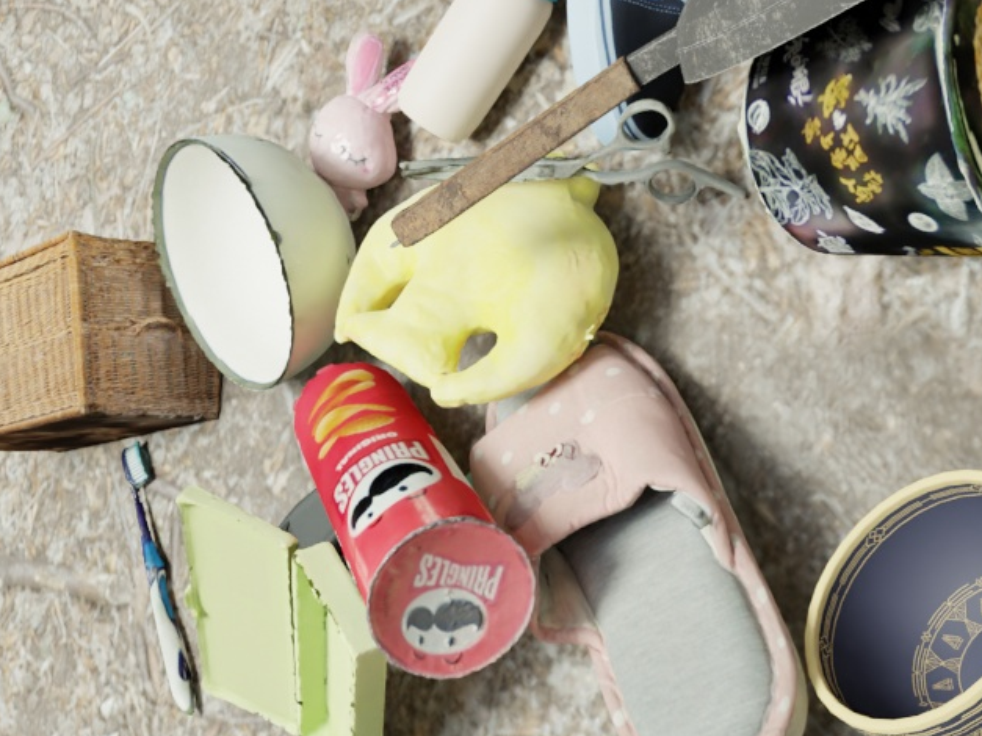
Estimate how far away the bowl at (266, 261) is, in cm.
84.9
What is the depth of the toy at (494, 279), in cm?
74.3
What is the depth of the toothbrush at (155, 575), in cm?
92.3
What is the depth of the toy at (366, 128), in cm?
86.1
